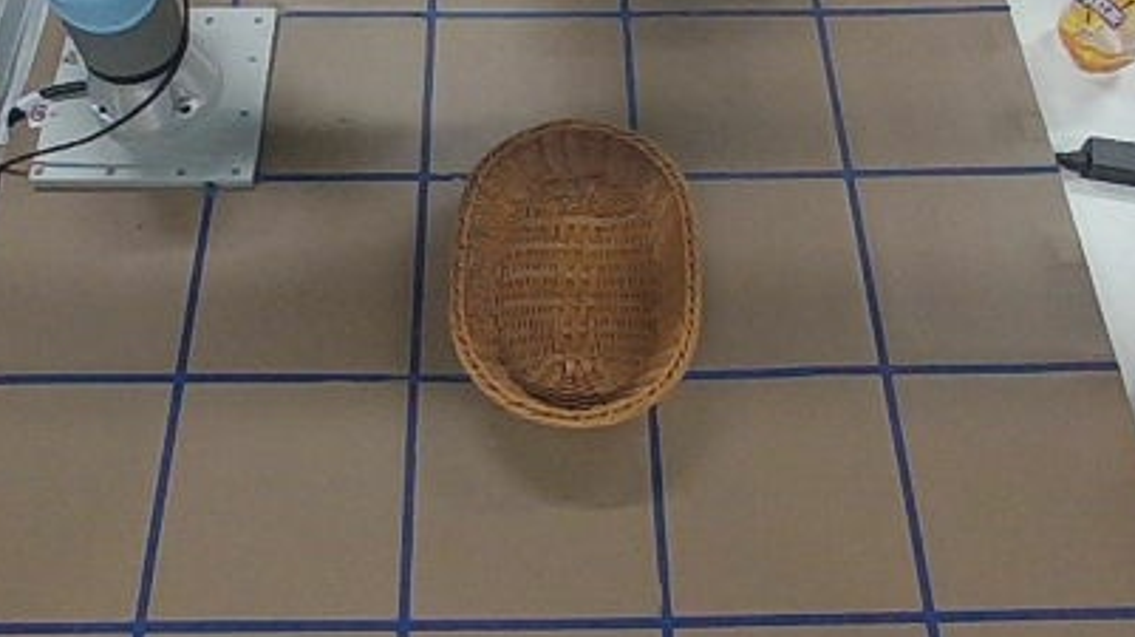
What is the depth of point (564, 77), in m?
1.251
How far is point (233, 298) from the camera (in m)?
1.111
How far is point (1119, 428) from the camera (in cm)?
102.8
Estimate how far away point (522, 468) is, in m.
1.015
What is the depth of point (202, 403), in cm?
105.3
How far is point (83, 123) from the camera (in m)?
1.194
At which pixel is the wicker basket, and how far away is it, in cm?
(578, 278), 109.2 cm
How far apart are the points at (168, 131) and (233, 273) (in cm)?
19.4
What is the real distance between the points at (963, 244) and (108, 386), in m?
0.915
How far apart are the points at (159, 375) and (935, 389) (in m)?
0.788
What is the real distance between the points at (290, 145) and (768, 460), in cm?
63.3
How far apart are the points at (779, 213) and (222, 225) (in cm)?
61.8
